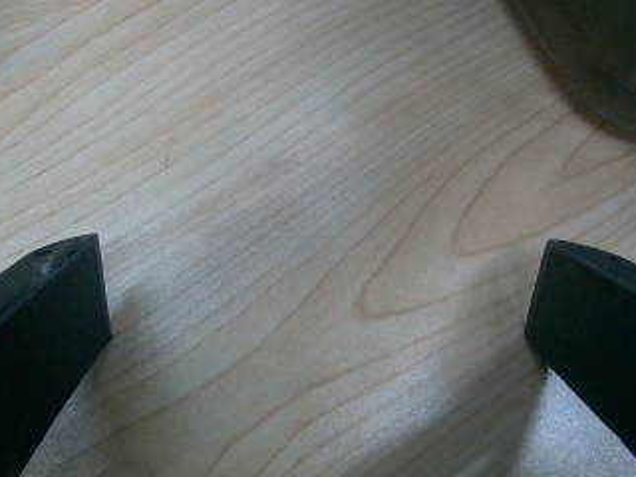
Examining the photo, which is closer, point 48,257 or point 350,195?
point 48,257

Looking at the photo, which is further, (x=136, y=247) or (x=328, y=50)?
(x=328, y=50)

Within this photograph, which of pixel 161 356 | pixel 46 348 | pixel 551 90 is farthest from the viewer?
pixel 551 90

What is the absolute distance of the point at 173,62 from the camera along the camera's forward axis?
0.125 metres

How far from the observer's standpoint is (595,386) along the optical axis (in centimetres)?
7.5

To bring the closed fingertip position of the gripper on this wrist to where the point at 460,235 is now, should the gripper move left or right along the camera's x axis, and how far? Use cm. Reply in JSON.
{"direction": "right", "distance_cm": 3.6}

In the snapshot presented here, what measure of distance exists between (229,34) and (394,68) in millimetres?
52

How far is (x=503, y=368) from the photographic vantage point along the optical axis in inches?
3.79

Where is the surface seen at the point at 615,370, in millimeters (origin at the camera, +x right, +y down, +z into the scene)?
(46, 21, 72)

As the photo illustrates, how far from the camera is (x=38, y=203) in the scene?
0.102 m

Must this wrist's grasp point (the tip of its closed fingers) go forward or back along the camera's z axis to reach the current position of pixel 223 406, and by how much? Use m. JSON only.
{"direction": "back", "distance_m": 0.027}

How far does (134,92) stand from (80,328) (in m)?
0.076

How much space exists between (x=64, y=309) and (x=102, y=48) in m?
0.094

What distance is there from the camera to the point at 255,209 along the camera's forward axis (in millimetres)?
107

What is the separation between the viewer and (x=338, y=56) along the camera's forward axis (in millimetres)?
132

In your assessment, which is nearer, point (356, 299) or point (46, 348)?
point (46, 348)

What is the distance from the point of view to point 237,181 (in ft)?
0.360

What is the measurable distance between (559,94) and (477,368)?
0.086 meters

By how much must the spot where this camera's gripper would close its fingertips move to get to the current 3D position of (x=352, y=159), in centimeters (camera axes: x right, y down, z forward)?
(1.0, -2.8, 0.2)

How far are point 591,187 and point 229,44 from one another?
10.9 centimetres

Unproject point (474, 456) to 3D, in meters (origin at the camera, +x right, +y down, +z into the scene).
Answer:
(0.031, 0.043, 0.088)

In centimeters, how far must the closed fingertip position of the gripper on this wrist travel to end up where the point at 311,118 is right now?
4.2

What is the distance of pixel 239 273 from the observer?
9.9 centimetres

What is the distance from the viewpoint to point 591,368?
2.98 inches

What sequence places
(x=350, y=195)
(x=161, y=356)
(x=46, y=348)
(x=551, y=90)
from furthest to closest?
(x=551, y=90) → (x=350, y=195) → (x=161, y=356) → (x=46, y=348)

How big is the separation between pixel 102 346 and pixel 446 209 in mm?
87

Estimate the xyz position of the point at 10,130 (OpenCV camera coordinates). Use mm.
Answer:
(-85, -30, 111)
